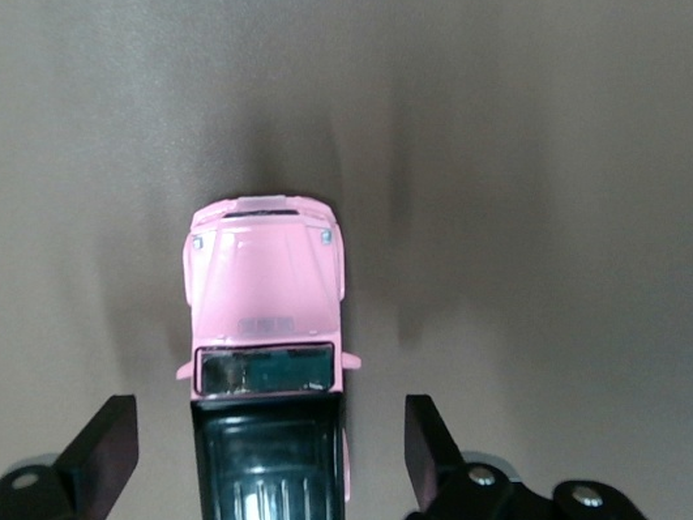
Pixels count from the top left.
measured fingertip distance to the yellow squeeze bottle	not in view
